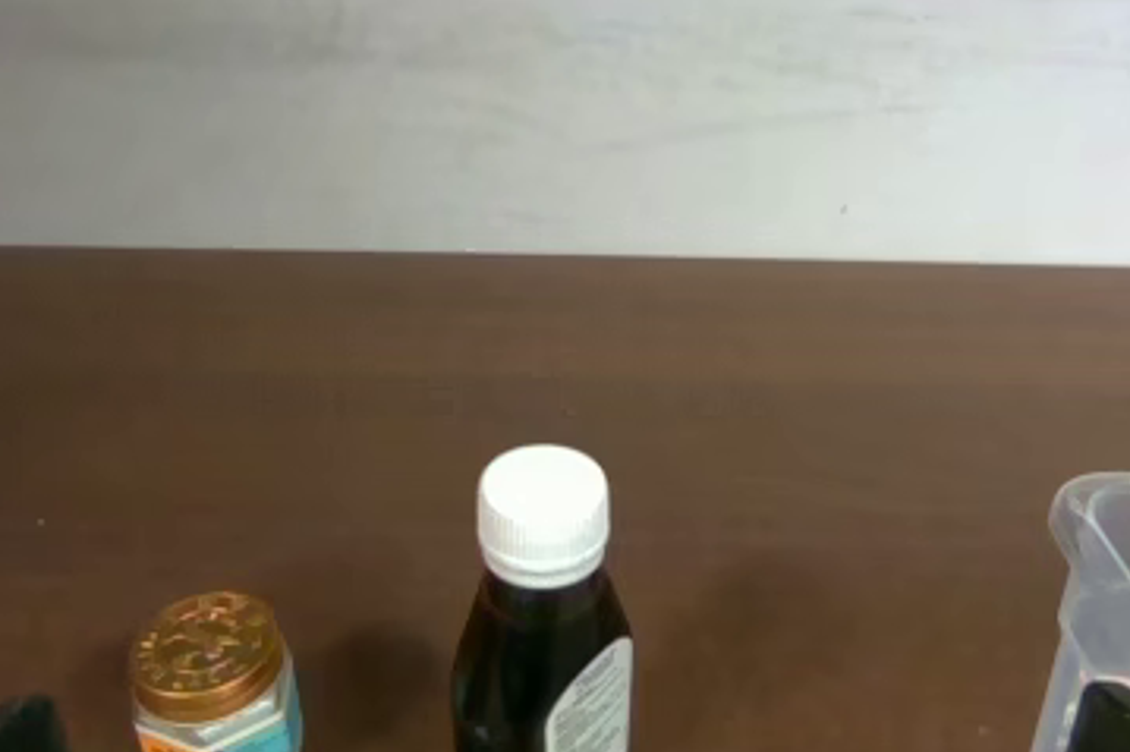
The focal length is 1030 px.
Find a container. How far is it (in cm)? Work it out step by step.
Location: (209, 659)
Opposite edges: (135, 722), (294, 682)
Size in the image = sqrt((294 - 135)^2 + (722 - 682)^2) = 164 px
Physical size: about 4.0 cm
Depth = focal length * physical size / size in the image = 1030 * 4.0 / 164 = 25.1 cm
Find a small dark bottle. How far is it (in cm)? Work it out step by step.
Location: (546, 649)
Opposite edges: (457, 652), (631, 652)
Size in the image = 631 - 457 = 174 px
Physical size: about 4.3 cm
Depth = focal length * physical size / size in the image = 1030 * 4.3 / 174 = 25.5 cm
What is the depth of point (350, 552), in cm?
38.2
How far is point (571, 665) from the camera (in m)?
0.241
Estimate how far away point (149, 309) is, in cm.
55.7
